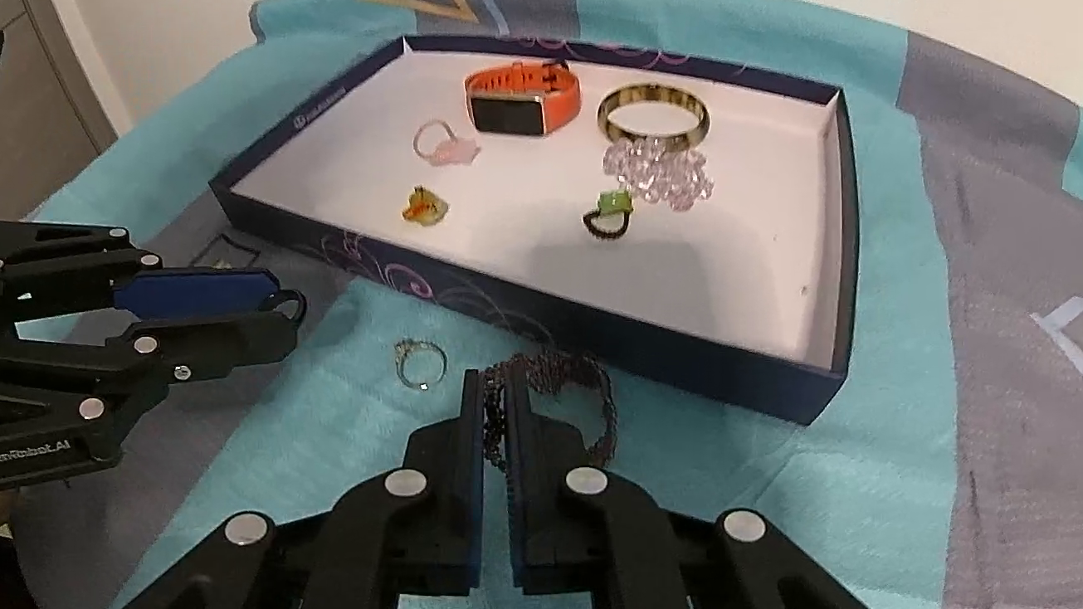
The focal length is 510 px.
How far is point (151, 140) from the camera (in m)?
0.40
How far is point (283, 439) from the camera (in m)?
0.17
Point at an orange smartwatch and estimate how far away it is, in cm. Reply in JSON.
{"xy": [520, 98], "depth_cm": 25.8}
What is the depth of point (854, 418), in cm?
13.3
